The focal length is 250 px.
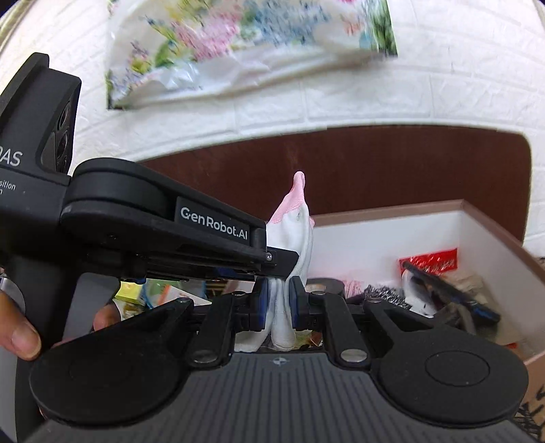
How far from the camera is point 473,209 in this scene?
26.6 centimetres

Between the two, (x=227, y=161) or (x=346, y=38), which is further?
(x=227, y=161)

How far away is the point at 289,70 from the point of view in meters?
0.301

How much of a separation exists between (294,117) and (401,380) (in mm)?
346

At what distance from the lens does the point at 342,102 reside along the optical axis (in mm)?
323

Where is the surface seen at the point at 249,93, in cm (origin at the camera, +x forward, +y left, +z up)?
(33.3, 4.3, 18.3)

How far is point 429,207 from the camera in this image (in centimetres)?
30.6

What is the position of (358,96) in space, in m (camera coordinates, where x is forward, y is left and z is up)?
(0.318, -0.111, 0.175)

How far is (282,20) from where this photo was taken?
0.255m

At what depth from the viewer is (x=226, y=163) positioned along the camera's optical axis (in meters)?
0.343

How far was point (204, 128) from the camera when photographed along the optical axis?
356 mm

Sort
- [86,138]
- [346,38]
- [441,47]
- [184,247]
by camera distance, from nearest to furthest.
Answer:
[184,247], [346,38], [441,47], [86,138]

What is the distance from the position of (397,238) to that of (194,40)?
0.401 metres

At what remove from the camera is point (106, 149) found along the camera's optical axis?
0.383 meters

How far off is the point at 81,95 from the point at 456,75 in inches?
26.84

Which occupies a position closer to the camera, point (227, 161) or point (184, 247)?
point (184, 247)

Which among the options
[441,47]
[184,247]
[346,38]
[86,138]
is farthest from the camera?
[86,138]

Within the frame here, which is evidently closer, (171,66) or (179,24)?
(179,24)

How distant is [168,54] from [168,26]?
0.154 feet

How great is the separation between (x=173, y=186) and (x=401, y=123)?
313 mm

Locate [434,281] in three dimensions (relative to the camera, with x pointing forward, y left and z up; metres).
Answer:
(0.214, -0.153, -0.059)

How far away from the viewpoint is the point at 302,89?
0.324 m

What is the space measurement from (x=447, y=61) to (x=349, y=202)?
0.286 m
